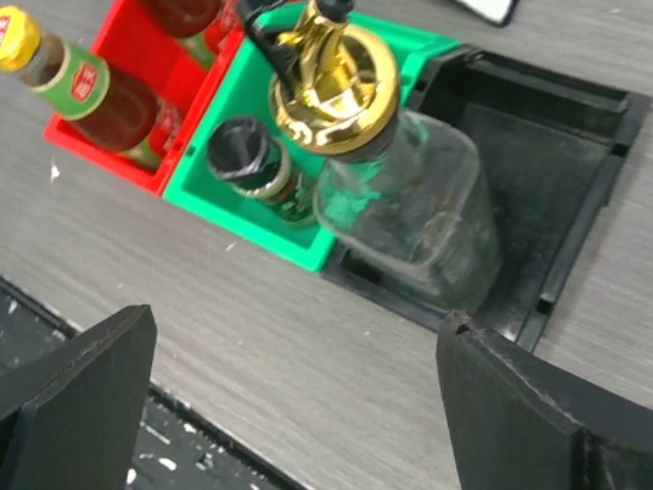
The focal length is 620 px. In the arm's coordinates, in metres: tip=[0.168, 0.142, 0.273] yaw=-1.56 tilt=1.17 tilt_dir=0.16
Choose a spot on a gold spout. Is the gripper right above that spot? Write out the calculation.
Gold spout: at (337, 109)
Spot straight below the gripper: (442, 373)
Error right in the image ~ 0.016 m (as if seen from straight overhead; perspective puts the point's pixel left of the landing spot)
Error up in the image ~ 0.047 m
Image right, in the arm's axes = (cos(yaw), sin(yaw)) = (cos(-1.56), sin(-1.56)) = (0.011, -1.000)
Image up, in the arm's axes = (-sin(yaw), cos(yaw)) = (1.000, 0.011)
Move = error right * image right + error up * image up = 0.016 * (0.011, -1.000) + 0.047 * (1.000, 0.011) = (0.047, -0.015) m
Goal = tip + move = (0.168, 0.142) + (0.047, -0.015) = (0.215, 0.127) m
Distance to move = sqrt(0.047**2 + (-0.015)**2) = 0.049 m
Lined up (within 0.02 m)? 0.049 >= 0.02, so no
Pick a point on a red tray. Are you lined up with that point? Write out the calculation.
Red tray: at (142, 52)
Spot straight below the gripper: (442, 373)
Error right in the image ~ -0.210 m
Error up in the image ~ 0.251 m
Image right, in the arm's axes = (cos(yaw), sin(yaw)) = (cos(-1.56), sin(-1.56)) = (0.011, -1.000)
Image up, in the arm's axes = (-sin(yaw), cos(yaw)) = (1.000, 0.011)
Move = error right * image right + error up * image up = -0.210 * (0.011, -1.000) + 0.251 * (1.000, 0.011) = (0.249, 0.213) m
Goal = tip + move = (0.168, 0.142) + (0.249, 0.213) = (0.417, 0.355) m
Distance to move = sqrt(0.249**2 + 0.213**2) = 0.328 m
Lined up (within 0.02 m)? 0.328 >= 0.02, so no
